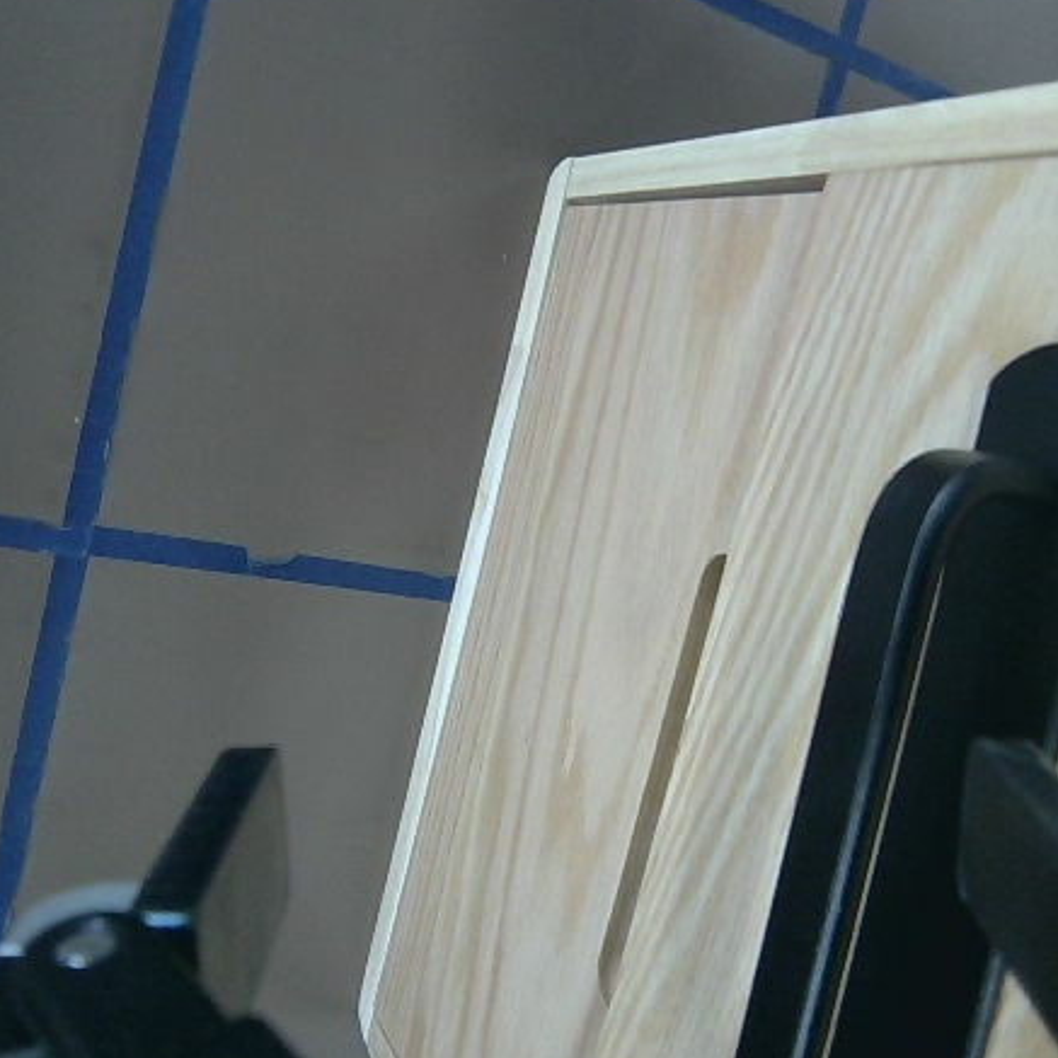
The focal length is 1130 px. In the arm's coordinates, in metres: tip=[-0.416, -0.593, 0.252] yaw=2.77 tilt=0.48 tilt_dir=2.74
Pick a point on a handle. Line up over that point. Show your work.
Handle: at (887, 725)
Where the gripper would land: (253, 484)
Gap right in the image ≈ 0.043 m
Gap up in the image ≈ 0.001 m
Image right, in the arm's axes = (cos(yaw), sin(yaw)) = (cos(2.77), sin(2.77)) = (-0.932, 0.363)
Image up, in the arm's axes = (-sin(yaw), cos(yaw)) = (-0.363, -0.932)
Move = gap right × image right + gap up × image up = 0.043 × (-0.932, 0.363) + 0.001 × (-0.363, -0.932) = (-0.040, 0.015) m
Target = tip + move = (-0.416, -0.593) + (-0.040, 0.015) = (-0.456, -0.578) m
Distance to move = √((-0.040)² + 0.015²) = 0.043 m
Lined up to begin with (within 0.02 m)? 0.043 ≥ 0.02, so no
